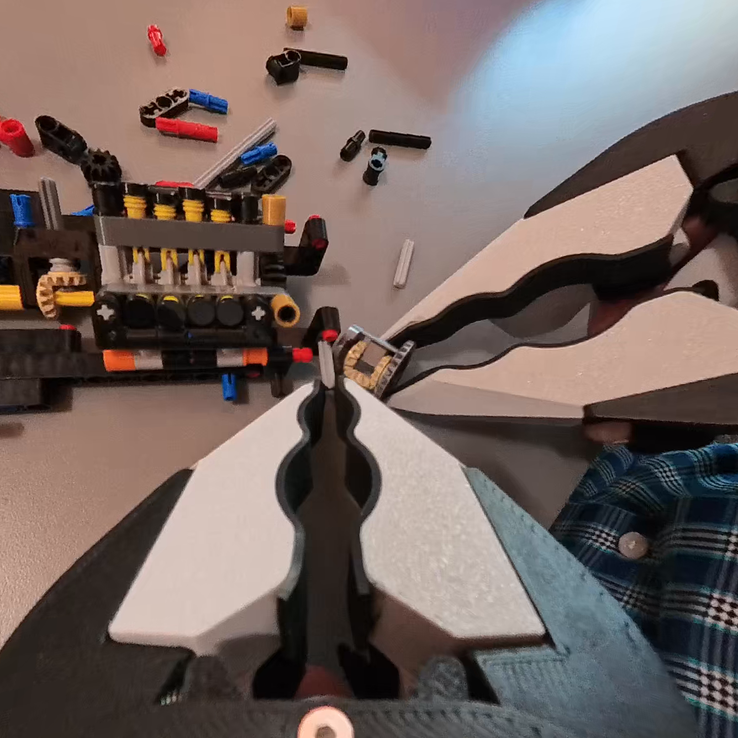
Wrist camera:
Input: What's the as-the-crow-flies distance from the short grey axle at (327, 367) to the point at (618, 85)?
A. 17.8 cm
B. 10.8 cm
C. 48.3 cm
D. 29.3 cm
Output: D
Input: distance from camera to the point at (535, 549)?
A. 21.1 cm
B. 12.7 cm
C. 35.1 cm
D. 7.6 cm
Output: D
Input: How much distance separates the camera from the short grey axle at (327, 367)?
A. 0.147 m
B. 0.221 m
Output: A
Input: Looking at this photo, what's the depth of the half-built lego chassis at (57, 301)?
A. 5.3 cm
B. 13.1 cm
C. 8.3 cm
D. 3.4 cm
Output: B
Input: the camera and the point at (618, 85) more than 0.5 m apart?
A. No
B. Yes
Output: A
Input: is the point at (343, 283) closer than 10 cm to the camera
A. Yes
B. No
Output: B
